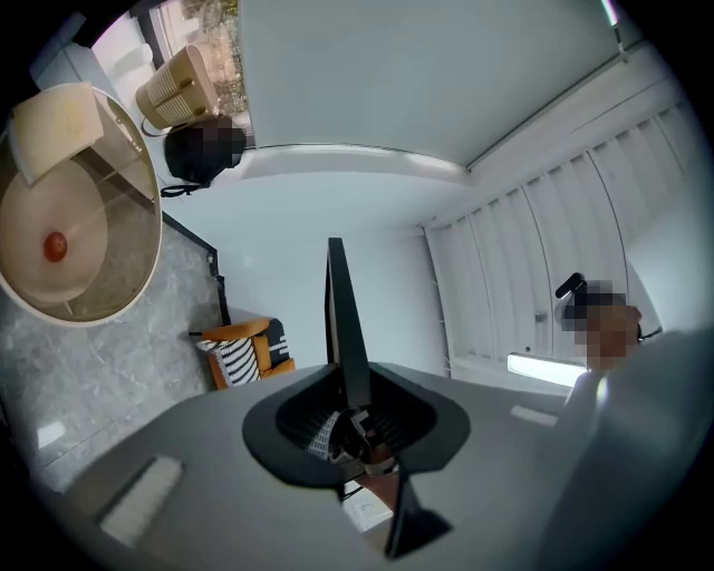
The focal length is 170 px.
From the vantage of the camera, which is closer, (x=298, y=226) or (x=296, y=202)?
(x=296, y=202)

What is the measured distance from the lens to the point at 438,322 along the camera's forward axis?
7.122 ft

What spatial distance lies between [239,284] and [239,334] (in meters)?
0.769

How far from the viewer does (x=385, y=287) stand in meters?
1.987

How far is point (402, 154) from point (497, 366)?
92.11 inches

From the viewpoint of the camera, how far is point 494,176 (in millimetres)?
1065

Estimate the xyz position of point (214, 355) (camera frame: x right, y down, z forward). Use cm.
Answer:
(-92.0, 46.9, 86.3)

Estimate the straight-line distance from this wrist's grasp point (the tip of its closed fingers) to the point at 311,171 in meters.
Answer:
1.037

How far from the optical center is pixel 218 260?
4.889ft

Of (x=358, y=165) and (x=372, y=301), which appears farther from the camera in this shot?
(x=372, y=301)

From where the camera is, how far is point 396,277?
204.3 centimetres

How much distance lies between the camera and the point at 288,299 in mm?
1681

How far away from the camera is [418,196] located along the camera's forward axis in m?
1.358

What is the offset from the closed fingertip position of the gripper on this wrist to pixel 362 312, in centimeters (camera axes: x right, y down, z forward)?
(6.7, 27.6, 176.5)

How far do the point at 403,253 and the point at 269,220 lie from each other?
1587 mm

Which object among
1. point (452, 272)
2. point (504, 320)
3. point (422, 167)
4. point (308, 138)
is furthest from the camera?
point (452, 272)

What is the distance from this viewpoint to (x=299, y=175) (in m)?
0.834

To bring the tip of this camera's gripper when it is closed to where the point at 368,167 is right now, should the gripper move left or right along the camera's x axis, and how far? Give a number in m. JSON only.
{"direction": "right", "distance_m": 0.077}

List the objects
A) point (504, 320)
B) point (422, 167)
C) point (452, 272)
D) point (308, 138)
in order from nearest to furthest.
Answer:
point (308, 138) < point (422, 167) < point (504, 320) < point (452, 272)

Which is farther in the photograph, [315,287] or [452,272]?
[452,272]

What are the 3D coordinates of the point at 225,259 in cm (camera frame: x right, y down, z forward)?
(-137.2, -26.0, 151.9)

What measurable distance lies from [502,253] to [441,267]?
0.819 m

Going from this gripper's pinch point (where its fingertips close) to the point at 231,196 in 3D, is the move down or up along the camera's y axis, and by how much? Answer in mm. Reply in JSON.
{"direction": "up", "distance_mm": 579}

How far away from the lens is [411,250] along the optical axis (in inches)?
84.58

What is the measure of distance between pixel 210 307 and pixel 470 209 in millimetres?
2889

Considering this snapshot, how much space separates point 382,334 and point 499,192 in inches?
77.27

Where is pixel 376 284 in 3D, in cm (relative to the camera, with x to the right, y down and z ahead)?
(24.8, 1.4, 195.6)
